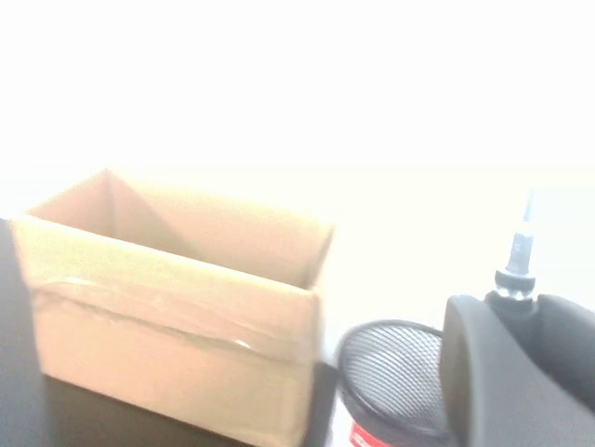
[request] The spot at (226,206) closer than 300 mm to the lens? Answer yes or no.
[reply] no
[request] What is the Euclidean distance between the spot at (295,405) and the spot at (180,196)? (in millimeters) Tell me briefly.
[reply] Around 193 mm.
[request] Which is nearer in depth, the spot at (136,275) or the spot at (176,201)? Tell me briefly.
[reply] I'd say the spot at (136,275).
